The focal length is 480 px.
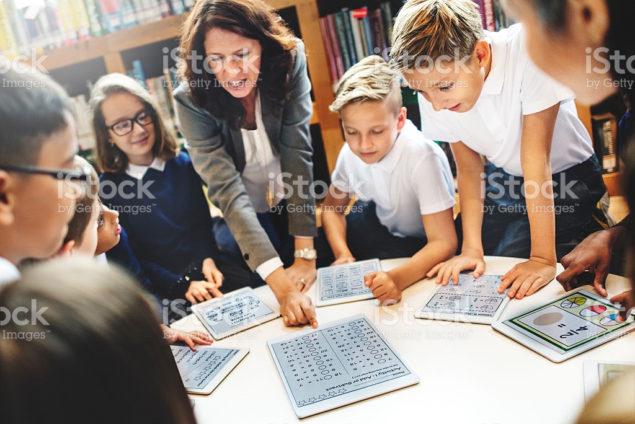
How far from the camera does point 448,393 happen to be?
0.80 m

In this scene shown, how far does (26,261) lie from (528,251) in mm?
1135

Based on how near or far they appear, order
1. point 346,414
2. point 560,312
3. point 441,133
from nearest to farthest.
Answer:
point 346,414 → point 560,312 → point 441,133

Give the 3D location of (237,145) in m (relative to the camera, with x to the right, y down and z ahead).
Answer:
(-0.27, -0.22, 1.62)

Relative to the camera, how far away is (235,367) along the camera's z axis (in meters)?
1.00

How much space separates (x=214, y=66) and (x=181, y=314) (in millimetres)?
765

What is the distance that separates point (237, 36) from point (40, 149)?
0.83 meters

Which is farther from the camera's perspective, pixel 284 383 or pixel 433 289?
pixel 433 289

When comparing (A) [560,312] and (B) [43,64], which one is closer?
(A) [560,312]

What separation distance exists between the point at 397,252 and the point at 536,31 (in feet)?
3.01

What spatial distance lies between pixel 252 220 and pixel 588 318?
96 cm

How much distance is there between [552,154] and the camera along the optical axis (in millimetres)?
1315

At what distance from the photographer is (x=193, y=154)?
156 centimetres

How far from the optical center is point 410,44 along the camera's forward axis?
1.19 m

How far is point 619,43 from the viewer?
69cm

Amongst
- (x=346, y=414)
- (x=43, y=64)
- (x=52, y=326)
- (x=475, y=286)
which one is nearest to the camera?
(x=52, y=326)

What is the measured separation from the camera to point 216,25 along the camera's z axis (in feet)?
4.39

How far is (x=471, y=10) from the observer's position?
1207 millimetres

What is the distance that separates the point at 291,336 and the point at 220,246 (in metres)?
0.90

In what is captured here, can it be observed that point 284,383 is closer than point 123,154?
Yes

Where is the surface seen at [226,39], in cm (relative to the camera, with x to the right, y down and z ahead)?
(-26, -49, 135)

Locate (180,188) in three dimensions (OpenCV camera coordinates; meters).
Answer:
(-0.53, -0.09, 1.85)

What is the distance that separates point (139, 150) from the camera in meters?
1.79
